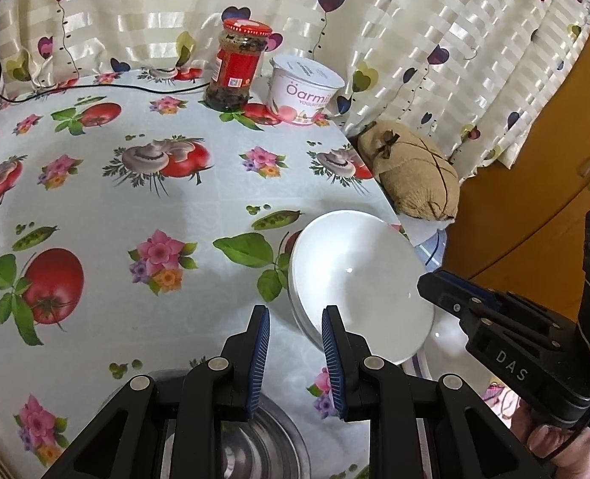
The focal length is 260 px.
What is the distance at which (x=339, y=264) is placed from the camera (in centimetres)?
19.7

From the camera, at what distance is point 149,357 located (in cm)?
14.8

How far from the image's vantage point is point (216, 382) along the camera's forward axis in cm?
6.9

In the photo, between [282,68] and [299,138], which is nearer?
[282,68]

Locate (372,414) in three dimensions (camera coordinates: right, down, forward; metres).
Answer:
(0.024, 0.054, 0.065)

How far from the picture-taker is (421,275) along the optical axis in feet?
0.61

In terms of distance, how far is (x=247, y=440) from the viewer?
0.14 m

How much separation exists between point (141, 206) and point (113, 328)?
114 mm

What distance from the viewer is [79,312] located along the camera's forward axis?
14.1 centimetres

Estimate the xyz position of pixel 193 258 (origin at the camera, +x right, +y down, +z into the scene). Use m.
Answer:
(-0.083, 0.015, 0.203)

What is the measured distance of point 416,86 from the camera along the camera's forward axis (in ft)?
1.79

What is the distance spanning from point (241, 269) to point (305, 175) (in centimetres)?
15.2

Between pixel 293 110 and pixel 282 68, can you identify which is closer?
pixel 282 68

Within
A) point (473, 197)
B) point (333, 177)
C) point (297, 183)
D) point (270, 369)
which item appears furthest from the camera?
point (473, 197)

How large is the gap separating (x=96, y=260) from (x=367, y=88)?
1.896 feet

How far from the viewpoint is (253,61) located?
28.4cm

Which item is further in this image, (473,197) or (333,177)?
(473,197)

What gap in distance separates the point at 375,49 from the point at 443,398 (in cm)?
59.3

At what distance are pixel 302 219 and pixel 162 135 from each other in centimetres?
19.9

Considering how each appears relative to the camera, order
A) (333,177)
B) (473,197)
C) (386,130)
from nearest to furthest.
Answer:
(333,177), (386,130), (473,197)

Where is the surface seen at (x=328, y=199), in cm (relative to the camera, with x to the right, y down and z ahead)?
(3.9, -4.6, 30.1)

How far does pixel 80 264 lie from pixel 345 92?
0.48 m

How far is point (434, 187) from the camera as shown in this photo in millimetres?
513
